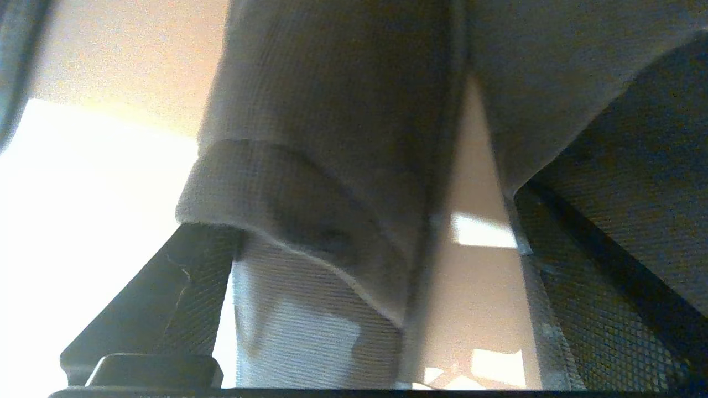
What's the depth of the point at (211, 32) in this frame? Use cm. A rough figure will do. Roughly 16 cm from the viewpoint.
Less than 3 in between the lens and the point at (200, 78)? no
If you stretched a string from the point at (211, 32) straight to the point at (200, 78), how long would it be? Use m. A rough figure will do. It comes to 0.02 m.
